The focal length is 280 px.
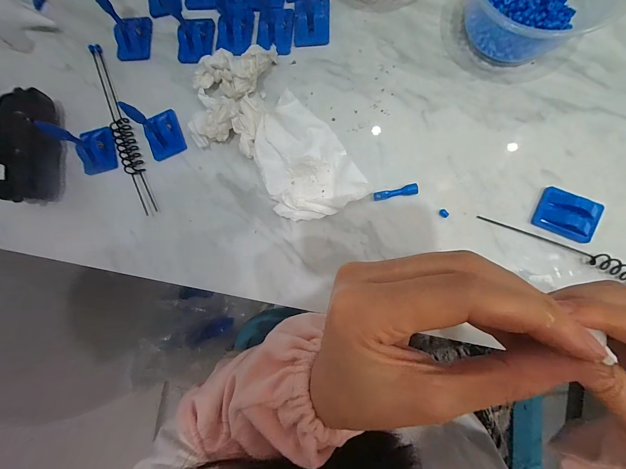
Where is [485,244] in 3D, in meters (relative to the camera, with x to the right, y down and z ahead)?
(0.148, 0.008, 0.241)

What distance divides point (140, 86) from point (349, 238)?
258 mm

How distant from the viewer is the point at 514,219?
24.0cm

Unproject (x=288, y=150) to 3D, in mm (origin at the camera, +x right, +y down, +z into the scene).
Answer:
(-22, -76, 255)

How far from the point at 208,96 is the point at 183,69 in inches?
1.94

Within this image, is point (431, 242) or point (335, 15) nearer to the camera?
point (431, 242)

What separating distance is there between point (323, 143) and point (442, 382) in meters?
0.203

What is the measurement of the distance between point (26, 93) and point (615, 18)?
53.2 centimetres

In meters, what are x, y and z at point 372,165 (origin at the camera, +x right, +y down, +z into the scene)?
(0.055, -0.063, 0.256)

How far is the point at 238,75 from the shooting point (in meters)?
0.247

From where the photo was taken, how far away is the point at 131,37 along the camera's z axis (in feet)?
0.903

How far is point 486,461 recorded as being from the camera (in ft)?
0.867

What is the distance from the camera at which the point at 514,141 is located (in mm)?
243

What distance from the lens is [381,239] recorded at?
250 millimetres

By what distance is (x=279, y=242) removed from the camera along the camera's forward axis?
0.260 m

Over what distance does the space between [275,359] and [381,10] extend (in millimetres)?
314

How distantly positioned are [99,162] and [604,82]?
0.456m

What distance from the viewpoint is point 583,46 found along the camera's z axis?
24.1cm

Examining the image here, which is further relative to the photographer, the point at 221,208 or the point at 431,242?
the point at 221,208

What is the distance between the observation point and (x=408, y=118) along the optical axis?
255 millimetres

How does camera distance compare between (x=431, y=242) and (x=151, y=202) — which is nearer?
(x=431, y=242)
